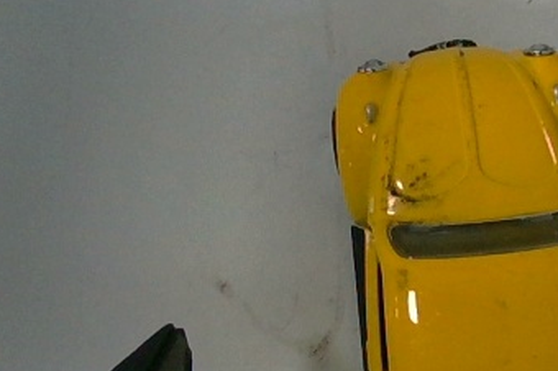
Input: The yellow beetle toy at (x=494, y=340) is to the right of the end effector, true? Return a boolean.
Output: true
